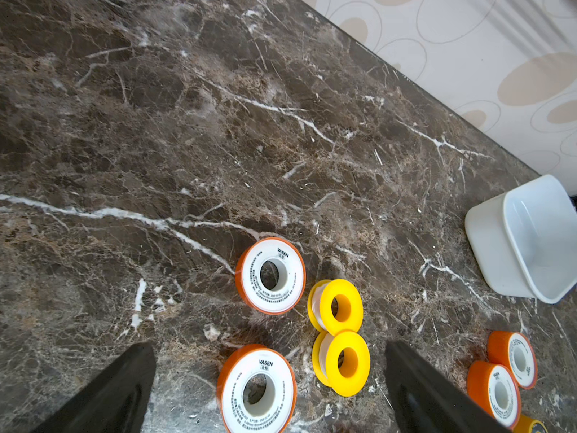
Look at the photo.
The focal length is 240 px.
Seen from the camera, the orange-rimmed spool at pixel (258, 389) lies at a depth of 24.0 cm.
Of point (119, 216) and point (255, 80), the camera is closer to point (119, 216).
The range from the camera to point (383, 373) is 30.5 cm.
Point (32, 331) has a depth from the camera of 17.1 cm.
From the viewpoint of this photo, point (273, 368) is 22.9 cm away.
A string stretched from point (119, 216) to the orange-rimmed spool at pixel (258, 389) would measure 20.7 cm.
